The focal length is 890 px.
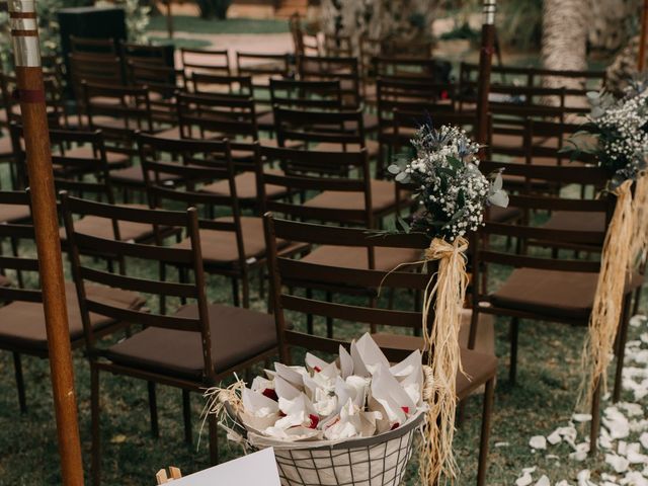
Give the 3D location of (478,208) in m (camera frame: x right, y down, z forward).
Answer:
(0.40, -0.09, 2.32)

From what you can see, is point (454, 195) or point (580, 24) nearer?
point (454, 195)

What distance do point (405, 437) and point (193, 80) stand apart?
4.52 m

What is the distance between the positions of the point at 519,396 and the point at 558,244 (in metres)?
0.66

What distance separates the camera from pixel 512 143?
5637 mm

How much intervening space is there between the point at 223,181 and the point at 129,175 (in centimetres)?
56

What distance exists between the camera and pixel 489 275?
16.3 feet

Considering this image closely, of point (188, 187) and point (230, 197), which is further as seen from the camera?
point (188, 187)

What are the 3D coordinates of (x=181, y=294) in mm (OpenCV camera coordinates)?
(-435, 156, 2715)

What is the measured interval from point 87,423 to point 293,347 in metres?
1.01

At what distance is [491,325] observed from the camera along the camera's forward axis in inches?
153

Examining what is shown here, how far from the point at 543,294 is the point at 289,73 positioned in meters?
4.72

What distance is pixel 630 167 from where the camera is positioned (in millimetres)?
3096

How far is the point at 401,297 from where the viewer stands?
4699 millimetres

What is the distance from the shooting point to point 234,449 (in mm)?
3248

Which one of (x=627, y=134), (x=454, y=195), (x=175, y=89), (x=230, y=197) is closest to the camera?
(x=454, y=195)

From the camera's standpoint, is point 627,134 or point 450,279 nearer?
point 450,279

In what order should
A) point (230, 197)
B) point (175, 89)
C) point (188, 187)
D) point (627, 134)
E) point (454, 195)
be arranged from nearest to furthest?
point (454, 195) → point (627, 134) → point (230, 197) → point (188, 187) → point (175, 89)

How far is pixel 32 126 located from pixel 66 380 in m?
0.48

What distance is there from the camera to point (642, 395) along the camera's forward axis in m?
3.63

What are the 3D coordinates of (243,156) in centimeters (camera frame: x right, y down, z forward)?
(-48, -52, 534)

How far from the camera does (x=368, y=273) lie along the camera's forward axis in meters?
2.40

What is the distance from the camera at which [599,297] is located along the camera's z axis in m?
3.13
